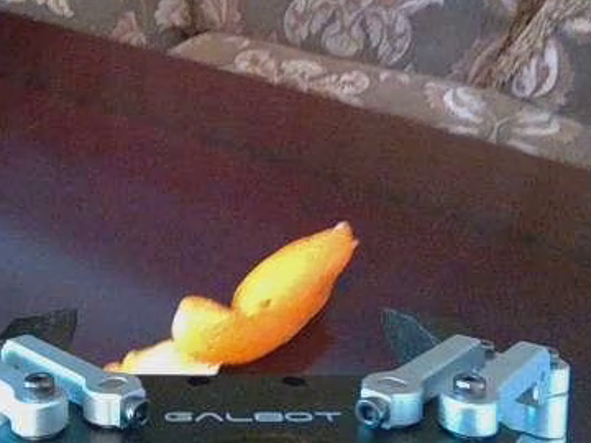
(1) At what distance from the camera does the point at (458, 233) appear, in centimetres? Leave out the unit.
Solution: 30.3
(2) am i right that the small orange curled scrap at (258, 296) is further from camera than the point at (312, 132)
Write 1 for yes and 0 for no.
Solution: 0
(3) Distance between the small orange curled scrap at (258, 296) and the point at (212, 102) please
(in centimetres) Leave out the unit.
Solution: 16.7
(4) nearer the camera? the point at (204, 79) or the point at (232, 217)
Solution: point at (232, 217)
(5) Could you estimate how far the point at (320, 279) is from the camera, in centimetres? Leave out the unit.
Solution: 23.8
